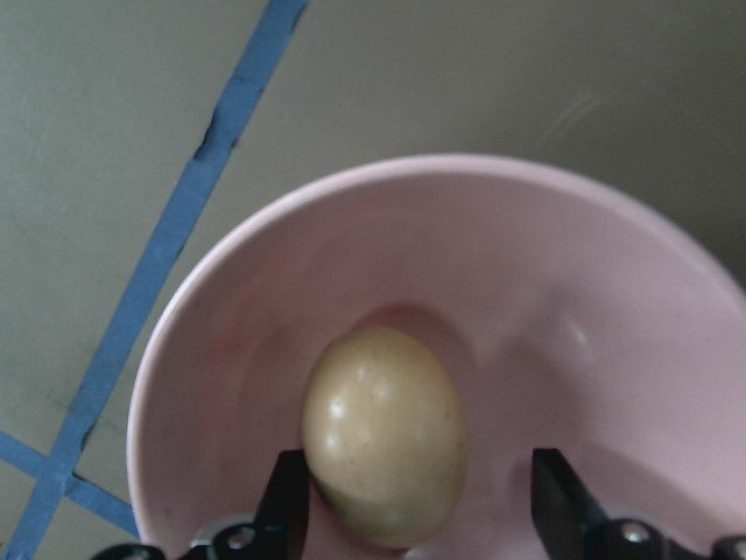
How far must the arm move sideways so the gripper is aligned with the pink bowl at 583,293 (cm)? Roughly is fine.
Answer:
4 cm to the right
